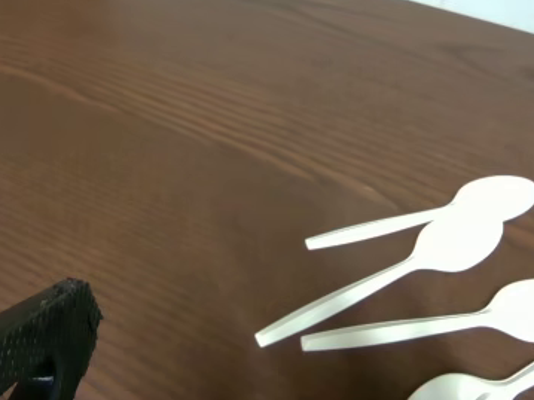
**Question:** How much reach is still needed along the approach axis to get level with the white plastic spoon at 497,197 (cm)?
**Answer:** 21.1 cm

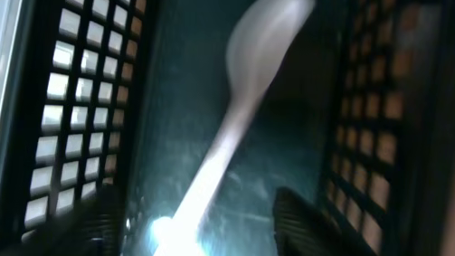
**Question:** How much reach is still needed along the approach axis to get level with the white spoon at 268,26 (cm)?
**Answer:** 7.7 cm

